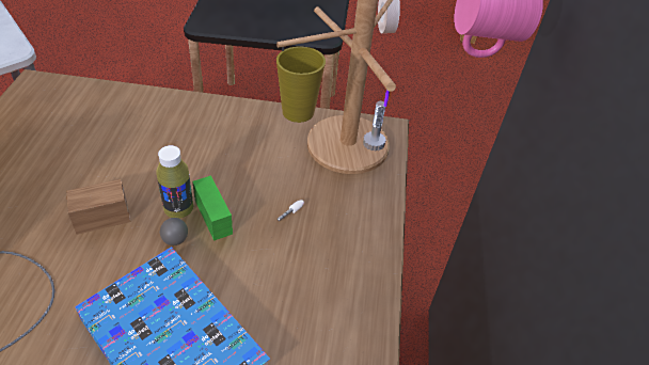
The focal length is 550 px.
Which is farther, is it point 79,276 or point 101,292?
point 79,276

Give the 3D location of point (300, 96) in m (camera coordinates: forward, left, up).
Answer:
(0.744, 0.033, 0.116)

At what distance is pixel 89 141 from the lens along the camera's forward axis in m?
0.913

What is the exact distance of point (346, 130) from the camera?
909 millimetres

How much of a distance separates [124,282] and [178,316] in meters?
0.090

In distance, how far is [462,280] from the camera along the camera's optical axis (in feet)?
3.721

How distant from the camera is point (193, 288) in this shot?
2.296 feet

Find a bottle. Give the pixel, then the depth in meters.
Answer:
(174, 183), 0.760 meters

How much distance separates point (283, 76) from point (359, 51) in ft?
0.437

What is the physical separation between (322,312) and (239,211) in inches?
8.05

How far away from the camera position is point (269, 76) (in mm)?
2105

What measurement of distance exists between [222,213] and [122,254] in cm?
15.4

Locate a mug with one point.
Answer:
(496, 13)

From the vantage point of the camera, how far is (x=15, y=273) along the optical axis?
0.726 meters

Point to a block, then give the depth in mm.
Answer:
[212,208], 777 mm

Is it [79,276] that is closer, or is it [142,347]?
[142,347]

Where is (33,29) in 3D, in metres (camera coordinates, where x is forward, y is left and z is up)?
(2.232, 1.246, 0.658)

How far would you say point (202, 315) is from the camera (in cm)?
67.5

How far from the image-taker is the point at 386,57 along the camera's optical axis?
7.356 ft
